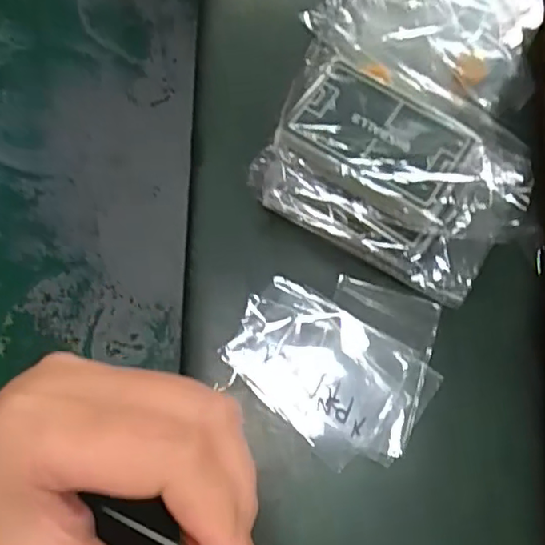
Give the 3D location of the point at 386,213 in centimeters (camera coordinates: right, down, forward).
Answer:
(5.8, -2.5, 29.7)

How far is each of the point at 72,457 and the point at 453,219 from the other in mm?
215

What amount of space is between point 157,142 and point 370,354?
113.4 cm

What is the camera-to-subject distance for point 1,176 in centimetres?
128.7

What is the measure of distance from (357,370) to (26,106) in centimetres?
126.9

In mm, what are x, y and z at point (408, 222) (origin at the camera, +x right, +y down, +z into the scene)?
(69, -20, 294)

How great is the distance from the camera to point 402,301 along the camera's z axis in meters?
0.31

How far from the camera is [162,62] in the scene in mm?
1419

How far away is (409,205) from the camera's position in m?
0.29

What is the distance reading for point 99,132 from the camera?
1369mm

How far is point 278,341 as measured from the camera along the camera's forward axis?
0.29m

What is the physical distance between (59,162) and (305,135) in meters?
1.17

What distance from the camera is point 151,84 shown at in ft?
4.58

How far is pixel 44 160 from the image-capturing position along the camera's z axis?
137.2cm

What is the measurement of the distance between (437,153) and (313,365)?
12.0 centimetres

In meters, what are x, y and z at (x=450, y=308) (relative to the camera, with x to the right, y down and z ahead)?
(0.097, 0.022, 0.304)

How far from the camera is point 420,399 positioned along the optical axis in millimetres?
285
